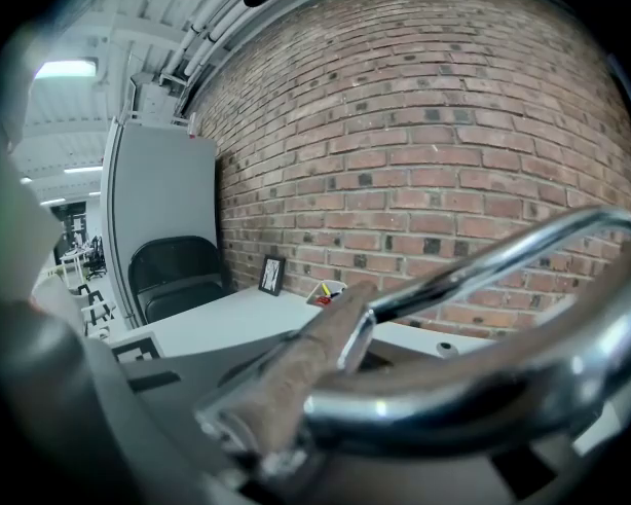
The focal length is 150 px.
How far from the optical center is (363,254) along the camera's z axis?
1.452 feet

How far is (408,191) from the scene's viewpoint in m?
0.350

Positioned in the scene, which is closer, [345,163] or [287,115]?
[345,163]

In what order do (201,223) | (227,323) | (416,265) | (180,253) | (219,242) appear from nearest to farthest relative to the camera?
(416,265) < (227,323) < (180,253) < (201,223) < (219,242)

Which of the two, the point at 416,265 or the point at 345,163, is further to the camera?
the point at 345,163

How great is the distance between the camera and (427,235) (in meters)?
0.343

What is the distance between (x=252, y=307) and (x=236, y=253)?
1.335 ft

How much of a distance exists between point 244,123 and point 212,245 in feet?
2.144

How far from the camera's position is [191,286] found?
0.623 meters

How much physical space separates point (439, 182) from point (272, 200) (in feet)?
1.838

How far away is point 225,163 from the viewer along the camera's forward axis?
2.475 ft

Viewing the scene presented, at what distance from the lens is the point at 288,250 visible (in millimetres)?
595

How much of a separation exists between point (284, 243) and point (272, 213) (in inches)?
5.19

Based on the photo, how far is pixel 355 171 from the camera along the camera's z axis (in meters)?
0.413

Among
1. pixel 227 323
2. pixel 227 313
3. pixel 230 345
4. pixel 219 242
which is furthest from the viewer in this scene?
pixel 219 242

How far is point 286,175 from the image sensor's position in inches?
21.31

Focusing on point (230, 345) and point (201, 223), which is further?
point (201, 223)

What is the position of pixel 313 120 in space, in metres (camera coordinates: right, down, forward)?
(-0.005, -0.454, 0.443)

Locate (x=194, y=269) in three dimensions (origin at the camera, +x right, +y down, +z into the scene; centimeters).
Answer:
(-56.7, 8.1, 62.1)

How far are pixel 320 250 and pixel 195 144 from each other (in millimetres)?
824

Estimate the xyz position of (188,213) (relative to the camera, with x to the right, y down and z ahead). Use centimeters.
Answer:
(-61.5, -19.0, 62.0)

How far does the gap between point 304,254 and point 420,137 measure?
0.504 metres

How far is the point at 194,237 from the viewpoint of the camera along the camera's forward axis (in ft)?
2.057
